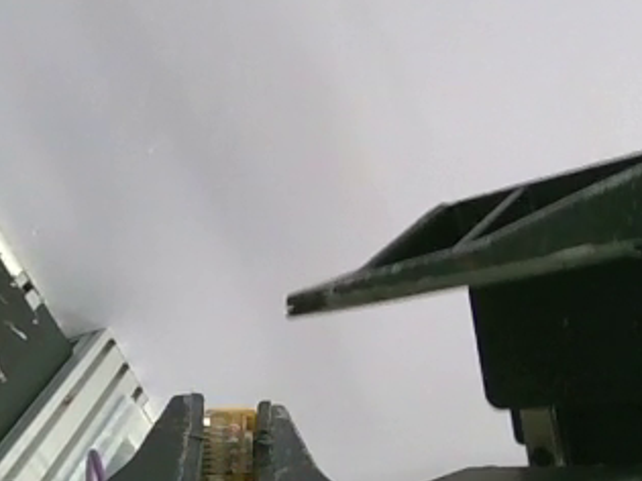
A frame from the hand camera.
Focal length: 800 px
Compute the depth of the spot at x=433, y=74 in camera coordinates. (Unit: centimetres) Close to 61.7 centimetres.
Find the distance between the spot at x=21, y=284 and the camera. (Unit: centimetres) Estimated at 69.2 centimetres.
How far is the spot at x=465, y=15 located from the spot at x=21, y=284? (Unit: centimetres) Best guess: 43.1 centimetres.
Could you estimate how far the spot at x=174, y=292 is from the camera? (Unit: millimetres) I'd say 748 millimetres.
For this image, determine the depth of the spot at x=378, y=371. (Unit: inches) Roughly 29.4 inches.
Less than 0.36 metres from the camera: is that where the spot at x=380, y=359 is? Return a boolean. false
